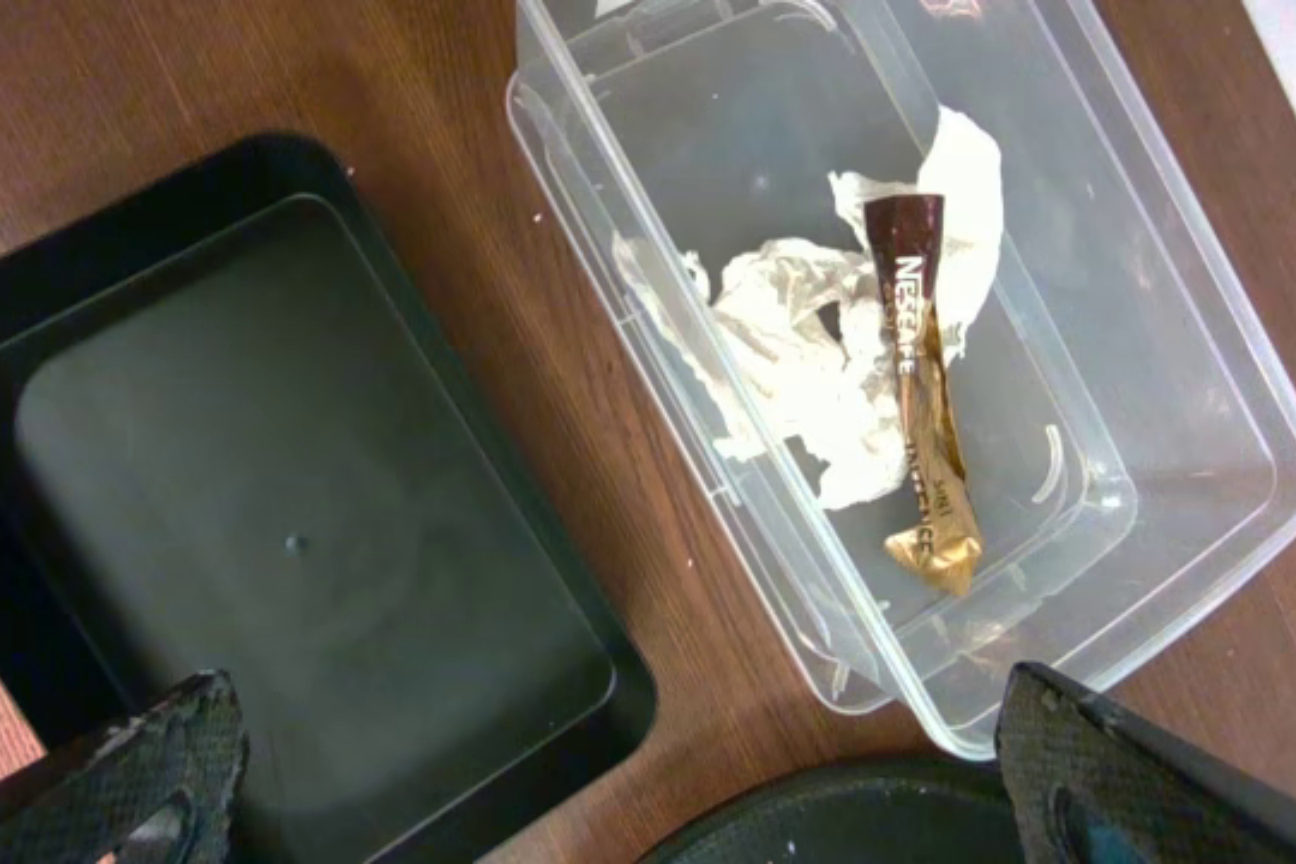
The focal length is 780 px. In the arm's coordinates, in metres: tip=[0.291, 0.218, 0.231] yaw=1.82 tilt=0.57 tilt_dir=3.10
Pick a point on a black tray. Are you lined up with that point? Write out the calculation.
Black tray: pixel (198, 476)
Where the gripper would land: (523, 563)
Gap right in the picture ≈ -0.129 m
Gap up in the picture ≈ 0.035 m
Picture right, in the arm's axes = (cos(yaw), sin(yaw)) = (cos(1.82), sin(1.82)) = (-0.247, 0.969)
Picture up, in the arm's axes = (-sin(yaw), cos(yaw)) = (-0.969, -0.247)
Move = gap right × picture right + gap up × picture up = -0.129 × (-0.247, 0.969) + 0.035 × (-0.969, -0.247) = (-0.002, -0.134) m
New position = tip + move = (0.291, 0.218) + (-0.002, -0.134) = (0.289, 0.084) m
Length of the move = √((-0.002)² + (-0.134)²) = 0.134 m
Lined up (within 0.02 m)? 0.134 ≥ 0.02, so no
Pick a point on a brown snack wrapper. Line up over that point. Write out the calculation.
Brown snack wrapper: pixel (939, 550)
Where the gripper would land: (523, 563)
Gap right in the picture ≈ 0.179 m
Gap up in the picture ≈ 0.005 m
Picture right, in the arm's axes = (cos(yaw), sin(yaw)) = (cos(1.82), sin(1.82)) = (-0.247, 0.969)
Picture up, in the arm's axes = (-sin(yaw), cos(yaw)) = (-0.969, -0.247)
Move = gap right × picture right + gap up × picture up = 0.179 × (-0.247, 0.969) + 0.005 × (-0.969, -0.247) = (-0.049, 0.172) m
New position = tip + move = (0.291, 0.218) + (-0.049, 0.172) = (0.242, 0.390) m
Length of the move = √((-0.049)² + 0.172²) = 0.179 m
Lined up already (within 0.02 m)? 0.179 ≥ 0.02, so no
